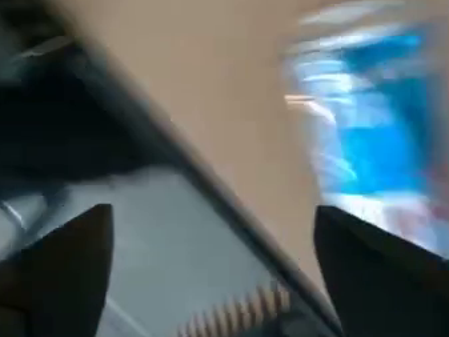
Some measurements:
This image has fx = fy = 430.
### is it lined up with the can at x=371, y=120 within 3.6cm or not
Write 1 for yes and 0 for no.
0

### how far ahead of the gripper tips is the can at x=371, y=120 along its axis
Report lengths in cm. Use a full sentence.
Looking down the gripper's axis, the fingertips are behind the can at x=371, y=120 by 8.4cm.

